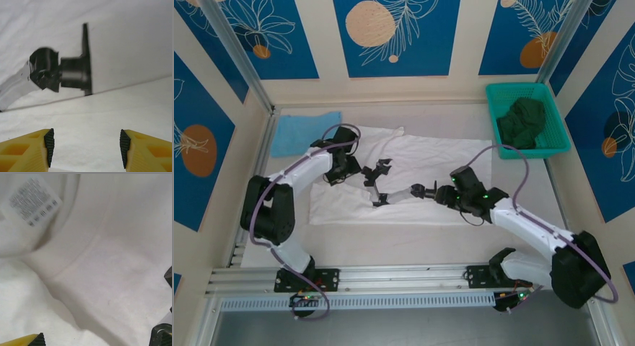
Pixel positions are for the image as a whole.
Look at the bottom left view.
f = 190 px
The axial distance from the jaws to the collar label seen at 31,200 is 70 millimeters.
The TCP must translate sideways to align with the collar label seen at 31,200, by 50 millimeters to the left.
